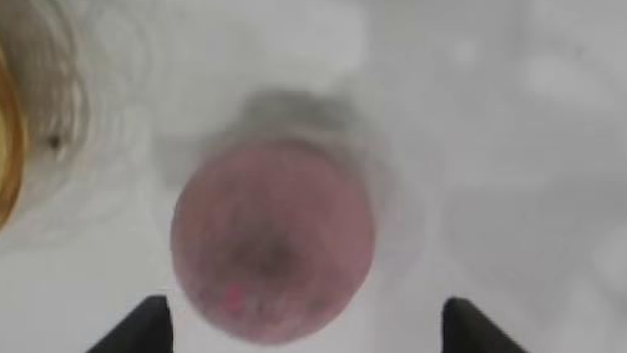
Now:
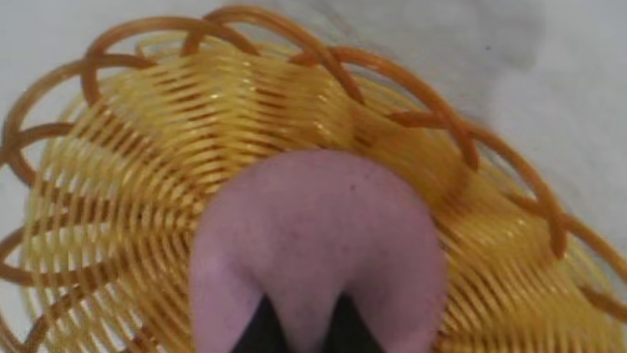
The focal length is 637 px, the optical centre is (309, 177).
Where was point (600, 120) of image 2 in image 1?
out of view
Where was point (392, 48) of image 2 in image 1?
out of view
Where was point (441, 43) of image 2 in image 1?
out of view
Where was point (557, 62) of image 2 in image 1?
out of view
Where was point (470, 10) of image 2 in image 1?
out of view
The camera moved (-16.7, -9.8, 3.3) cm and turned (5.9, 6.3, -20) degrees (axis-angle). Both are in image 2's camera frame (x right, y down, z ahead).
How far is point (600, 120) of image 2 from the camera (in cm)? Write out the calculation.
Match in image 1: out of view, so can't triangulate
Depth by eye ~ 18.8 cm
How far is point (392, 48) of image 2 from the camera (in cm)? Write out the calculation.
Match in image 1: out of view, so can't triangulate
Depth by eye ~ 19.0 cm
